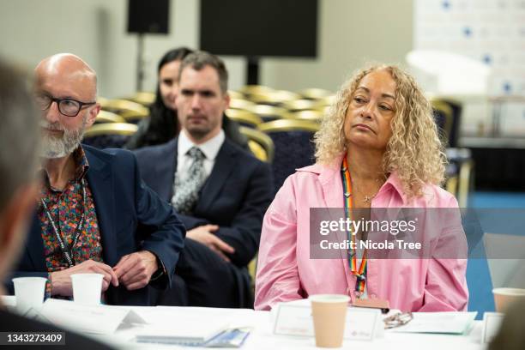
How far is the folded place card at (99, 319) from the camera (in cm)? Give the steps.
Endpoints: (38, 313), (147, 324)
True size ≈ 24.6 cm
Size in pixels = √((147 − 38)² + (324 − 313)²) = 110 px
Focal length ≈ 1350 px
Depth = focal length × true size ÷ size in pixels = 1350 × 24.6 ÷ 110 = 301.9 cm
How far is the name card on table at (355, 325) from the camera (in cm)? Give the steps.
Endpoints: (273, 315), (383, 325)
True size ≈ 24.5 cm
Size in pixels = √((383 − 273)² + (325 − 315)²) = 110 px
Depth = focal length × true size ÷ size in pixels = 1350 × 24.5 ÷ 110 = 300.7 cm
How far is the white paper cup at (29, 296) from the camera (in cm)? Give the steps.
Endpoints: (31, 276), (31, 315)
True size ≈ 8.8 cm
Size in pixels = 315 − 276 = 39 px
Depth = focal length × true size ÷ size in pixels = 1350 × 8.8 ÷ 39 = 304.6 cm
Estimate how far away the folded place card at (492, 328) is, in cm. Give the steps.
Endpoints: (490, 311), (487, 344)
True size ≈ 7.4 cm
Size in pixels = √((490 − 487)² + (344 − 311)²) = 33 px
Depth = focal length × true size ÷ size in pixels = 1350 × 7.4 ÷ 33 = 302.7 cm
